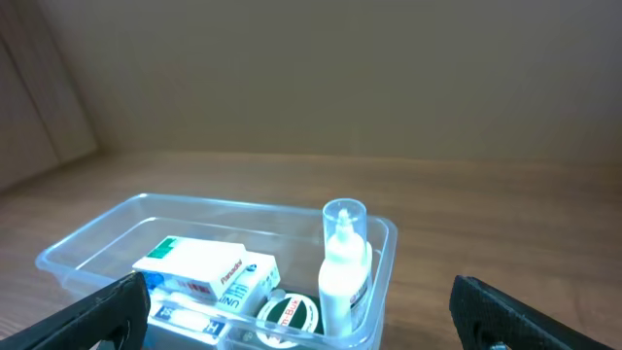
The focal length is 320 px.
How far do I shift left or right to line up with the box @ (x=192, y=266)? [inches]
Something like 4.4 inches to the left.
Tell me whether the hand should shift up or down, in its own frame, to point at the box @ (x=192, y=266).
In the gripper's frame, the vertical direction toward the box @ (x=192, y=266) is down.
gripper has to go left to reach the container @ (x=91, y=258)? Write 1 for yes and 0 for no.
1
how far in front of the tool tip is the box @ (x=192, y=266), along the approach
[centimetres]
It's 16.7 centimetres.
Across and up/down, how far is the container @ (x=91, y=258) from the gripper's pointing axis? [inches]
Move 9.2 inches to the left and 5.9 inches down.
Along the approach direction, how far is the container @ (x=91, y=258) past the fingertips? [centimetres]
Roughly 19.5 centimetres ahead of the tips.
